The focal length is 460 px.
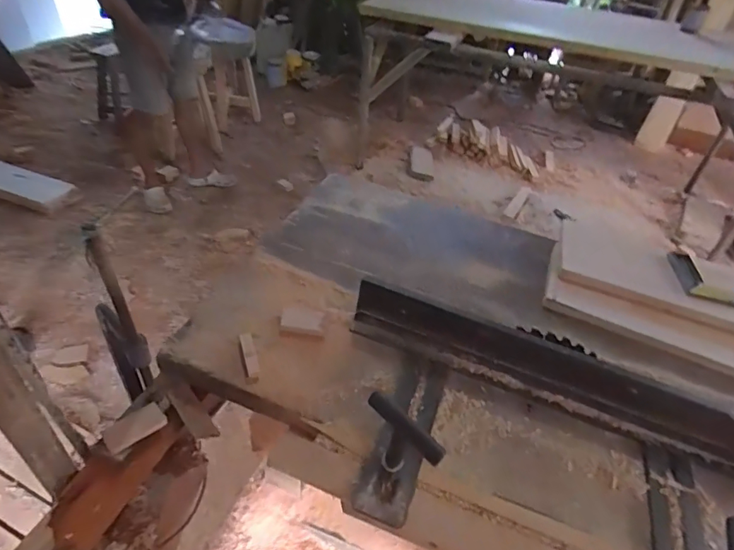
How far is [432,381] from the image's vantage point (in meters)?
0.672

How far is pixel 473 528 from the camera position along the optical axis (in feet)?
1.761

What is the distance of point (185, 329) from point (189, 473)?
8.00 inches

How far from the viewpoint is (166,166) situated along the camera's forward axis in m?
2.356

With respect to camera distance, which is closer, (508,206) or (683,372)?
(683,372)

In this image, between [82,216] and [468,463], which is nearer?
[468,463]

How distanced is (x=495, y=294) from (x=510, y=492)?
36.4cm

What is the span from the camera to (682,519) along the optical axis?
564mm

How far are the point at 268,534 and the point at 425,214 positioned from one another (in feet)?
2.847

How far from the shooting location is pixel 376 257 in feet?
2.894

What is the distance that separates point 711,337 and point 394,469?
62.2 cm

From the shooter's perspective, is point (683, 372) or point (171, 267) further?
point (171, 267)

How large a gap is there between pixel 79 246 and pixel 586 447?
1.987m

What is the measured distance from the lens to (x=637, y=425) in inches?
25.73

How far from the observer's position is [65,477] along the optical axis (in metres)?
0.557

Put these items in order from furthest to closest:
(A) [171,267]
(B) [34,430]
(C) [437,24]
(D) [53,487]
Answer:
(C) [437,24] → (A) [171,267] → (D) [53,487] → (B) [34,430]

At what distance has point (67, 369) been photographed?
4.933 ft

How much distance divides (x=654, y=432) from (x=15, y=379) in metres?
0.780

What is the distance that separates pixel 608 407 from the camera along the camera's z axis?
658mm

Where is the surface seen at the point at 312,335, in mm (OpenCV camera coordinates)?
(-83, 92, 704)

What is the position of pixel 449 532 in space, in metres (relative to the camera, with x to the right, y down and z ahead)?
(0.095, 0.297, 0.535)

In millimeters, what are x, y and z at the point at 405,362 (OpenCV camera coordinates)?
(58, 132, 698)

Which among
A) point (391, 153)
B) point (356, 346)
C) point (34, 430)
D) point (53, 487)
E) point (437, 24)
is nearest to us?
point (34, 430)
